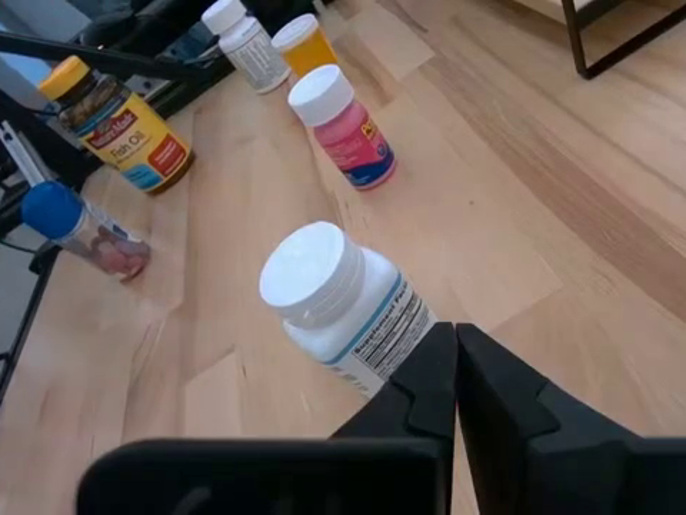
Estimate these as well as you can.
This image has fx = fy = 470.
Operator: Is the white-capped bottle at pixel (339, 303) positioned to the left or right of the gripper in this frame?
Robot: left
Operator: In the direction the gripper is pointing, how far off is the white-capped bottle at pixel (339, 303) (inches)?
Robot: 2.3
